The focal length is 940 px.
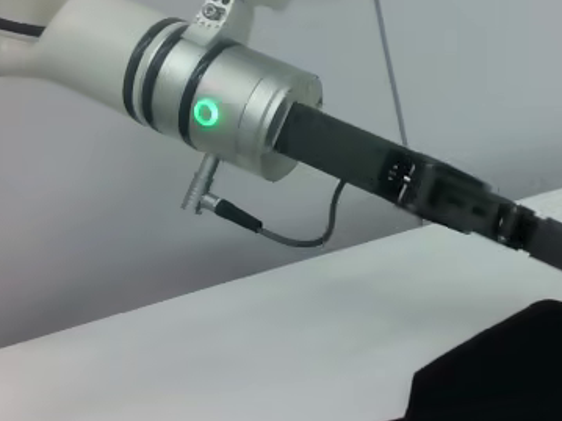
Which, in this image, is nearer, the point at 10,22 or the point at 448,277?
the point at 10,22

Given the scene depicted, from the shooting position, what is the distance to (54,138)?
76.1 centimetres

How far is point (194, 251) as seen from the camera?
806 millimetres

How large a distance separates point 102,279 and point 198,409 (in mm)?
265

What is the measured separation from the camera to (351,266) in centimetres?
70.4

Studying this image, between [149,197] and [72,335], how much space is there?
134 millimetres

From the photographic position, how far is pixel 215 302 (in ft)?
2.303

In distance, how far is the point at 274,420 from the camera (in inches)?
21.11

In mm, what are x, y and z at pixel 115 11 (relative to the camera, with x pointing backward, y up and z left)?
(-473, 99, 82)

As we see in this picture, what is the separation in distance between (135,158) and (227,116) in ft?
1.104

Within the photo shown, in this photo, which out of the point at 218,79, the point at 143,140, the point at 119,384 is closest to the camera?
the point at 218,79

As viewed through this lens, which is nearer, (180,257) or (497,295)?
(497,295)

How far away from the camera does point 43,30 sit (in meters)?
0.481

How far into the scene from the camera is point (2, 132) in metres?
0.755

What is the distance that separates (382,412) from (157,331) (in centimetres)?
21.8

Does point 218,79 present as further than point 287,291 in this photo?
No

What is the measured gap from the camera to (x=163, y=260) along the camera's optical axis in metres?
0.805

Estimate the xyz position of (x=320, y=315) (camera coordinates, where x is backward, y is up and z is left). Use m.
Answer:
(-0.642, -0.071, -0.026)

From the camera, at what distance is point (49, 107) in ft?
2.467

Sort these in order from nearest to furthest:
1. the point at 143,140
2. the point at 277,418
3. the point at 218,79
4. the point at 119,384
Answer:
the point at 218,79
the point at 277,418
the point at 119,384
the point at 143,140

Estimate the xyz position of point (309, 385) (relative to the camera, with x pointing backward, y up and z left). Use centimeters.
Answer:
(-56.1, -10.2, -1.7)

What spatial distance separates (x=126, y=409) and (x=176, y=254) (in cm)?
22.9

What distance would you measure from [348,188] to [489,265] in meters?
0.189
